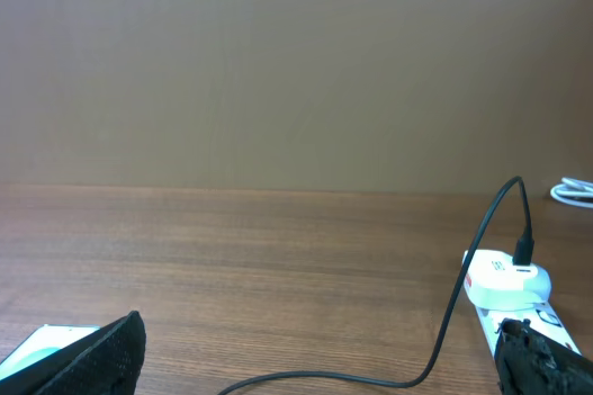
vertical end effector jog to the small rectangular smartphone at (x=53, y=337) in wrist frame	down 7.3 in
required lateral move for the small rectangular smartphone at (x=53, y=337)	left
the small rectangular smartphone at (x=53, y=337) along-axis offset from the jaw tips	7.2 in
